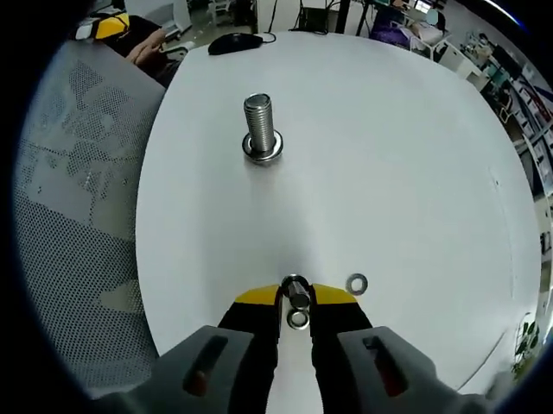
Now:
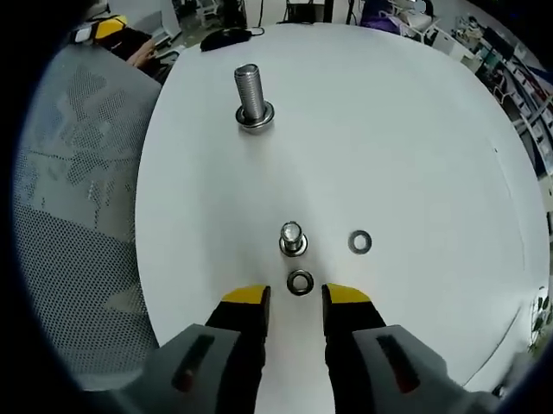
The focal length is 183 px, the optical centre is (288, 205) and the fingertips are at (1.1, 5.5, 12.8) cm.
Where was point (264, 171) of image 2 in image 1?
[270, 207]
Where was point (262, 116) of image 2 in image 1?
[270, 149]
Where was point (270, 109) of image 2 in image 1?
[279, 141]
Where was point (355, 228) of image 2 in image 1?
[353, 270]
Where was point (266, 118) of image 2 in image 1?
[275, 151]
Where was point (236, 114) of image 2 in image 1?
[242, 142]
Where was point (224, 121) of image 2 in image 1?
[229, 140]
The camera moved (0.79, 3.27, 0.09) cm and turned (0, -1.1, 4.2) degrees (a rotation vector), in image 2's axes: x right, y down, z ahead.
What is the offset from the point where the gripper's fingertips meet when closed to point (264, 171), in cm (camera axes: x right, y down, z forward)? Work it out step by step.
Match in image 1: (270, 207)
Lens distortion: small
Without the rotation = (270, 207) rotated by (0, 1.1, -4.2) degrees = (274, 208)
Parallax in y = 208 - 171 = 37 px
Pixels from centre = 208 - 205 = 3 px
Depth = (focal length · move down - pixels from centre · move ahead) / parallax = (183 · 3.27 - 3 · 0.09) / 37 = (598.41 - 0.27) / 37 = 598.14 / 37 = 16.2 cm
Right of the camera = (x - centre x) · depth / focal length = (264 - 288) · 16.2 / 183 = -2.1 cm
Down from the camera = (y - centre y) · depth / focal length = (171 - 205) · 16.2 / 183 = -3.0 cm
Offset = (right, down, depth) - fingertips = (-2.1, -3.0, 16.2) - (1.1, 5.5, 12.8) = (-3.2, -8.5, 3.4) cm
Is that point where the fingertips would close? no
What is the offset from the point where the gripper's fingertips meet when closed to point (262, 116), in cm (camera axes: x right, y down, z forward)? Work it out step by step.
Match in image 1: (270, 149)
Lens distortion: too large to triangulate
Depth ≈ 15.1 cm
Right of the camera ≈ -2.4 cm
Down from the camera ≈ -8.1 cm
Offset = (right, down, depth) - fingertips = (-2.4, -8.1, 15.1) - (1.1, 5.5, 12.8) = (-3.5, -13.6, 2.3) cm
Is that point where the fingertips would close? no
